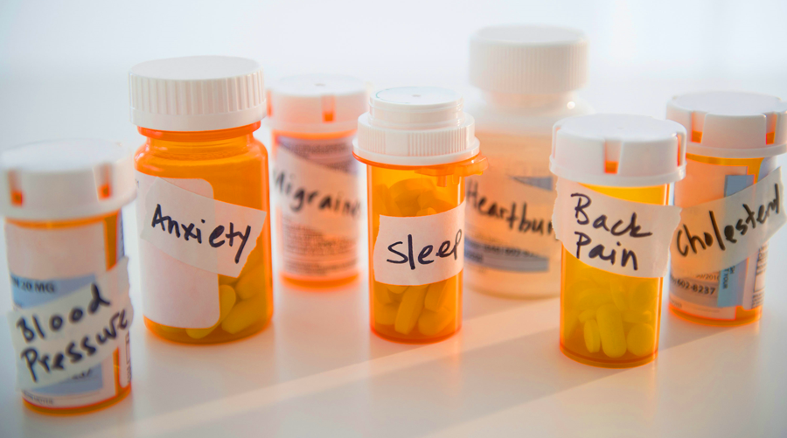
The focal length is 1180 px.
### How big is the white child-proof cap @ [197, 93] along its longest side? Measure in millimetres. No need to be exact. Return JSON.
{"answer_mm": 42}

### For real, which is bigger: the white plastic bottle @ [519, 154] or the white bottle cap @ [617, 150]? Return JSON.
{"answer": "white plastic bottle"}

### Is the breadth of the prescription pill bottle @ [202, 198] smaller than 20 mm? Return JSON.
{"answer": false}

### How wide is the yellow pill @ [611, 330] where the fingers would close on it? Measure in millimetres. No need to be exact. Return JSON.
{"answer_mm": 8}

